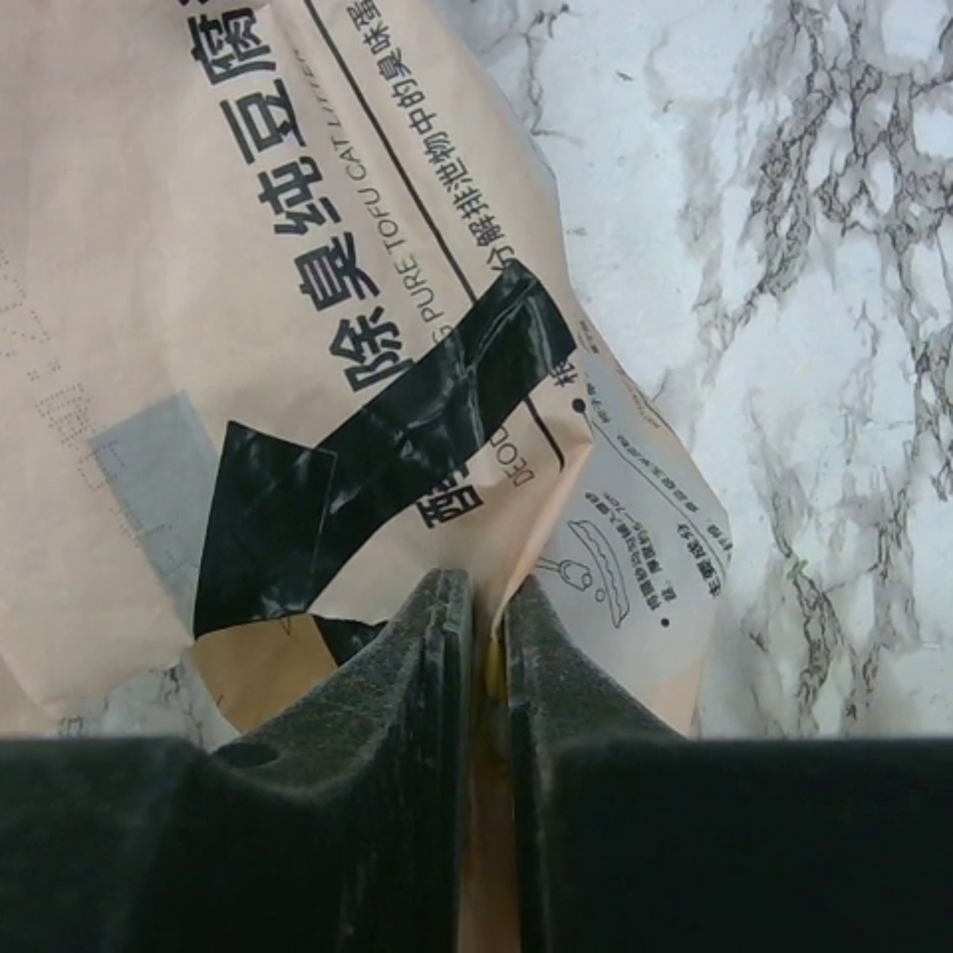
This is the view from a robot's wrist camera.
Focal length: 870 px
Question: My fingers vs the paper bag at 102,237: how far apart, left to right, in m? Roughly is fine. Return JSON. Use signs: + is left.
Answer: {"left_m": 0.06}

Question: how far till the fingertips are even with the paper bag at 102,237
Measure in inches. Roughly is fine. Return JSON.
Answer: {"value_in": 1}

